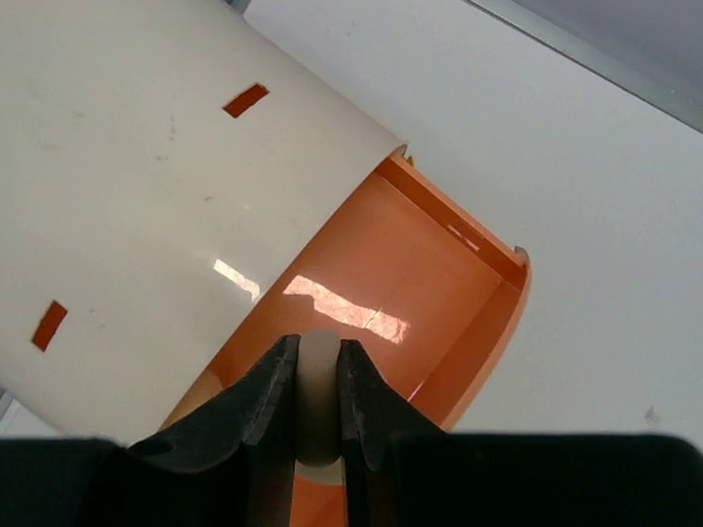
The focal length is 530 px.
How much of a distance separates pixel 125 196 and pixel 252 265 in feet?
0.168

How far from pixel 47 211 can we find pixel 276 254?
0.082 metres

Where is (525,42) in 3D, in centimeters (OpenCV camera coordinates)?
(15.7, -20.0, 48.9)

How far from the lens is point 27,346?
0.632 ft

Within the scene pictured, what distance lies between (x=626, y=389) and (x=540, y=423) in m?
0.084

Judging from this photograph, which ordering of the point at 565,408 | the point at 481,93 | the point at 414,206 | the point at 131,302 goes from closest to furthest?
the point at 131,302, the point at 414,206, the point at 565,408, the point at 481,93

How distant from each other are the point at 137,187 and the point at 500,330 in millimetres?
149

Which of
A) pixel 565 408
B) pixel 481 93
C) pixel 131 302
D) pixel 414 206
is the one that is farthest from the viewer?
pixel 481 93

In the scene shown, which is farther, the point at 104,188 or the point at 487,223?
the point at 487,223

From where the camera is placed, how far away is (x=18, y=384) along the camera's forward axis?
0.677 ft

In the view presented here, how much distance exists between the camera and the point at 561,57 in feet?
1.608

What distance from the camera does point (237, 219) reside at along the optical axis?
188 millimetres

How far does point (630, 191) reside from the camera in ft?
1.574

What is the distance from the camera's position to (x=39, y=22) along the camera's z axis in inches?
7.80

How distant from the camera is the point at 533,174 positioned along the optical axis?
18.63 inches

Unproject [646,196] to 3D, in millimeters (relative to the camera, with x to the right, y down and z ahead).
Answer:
(266, -60, 481)

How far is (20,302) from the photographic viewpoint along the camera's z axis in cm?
18.8

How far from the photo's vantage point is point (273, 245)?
187mm

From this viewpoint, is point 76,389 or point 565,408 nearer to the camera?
point 76,389

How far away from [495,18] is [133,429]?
1.525 feet

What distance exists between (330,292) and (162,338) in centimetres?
9.1

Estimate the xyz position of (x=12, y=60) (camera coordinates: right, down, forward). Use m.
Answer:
(-0.124, -0.074, 0.192)

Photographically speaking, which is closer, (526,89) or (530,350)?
(530,350)
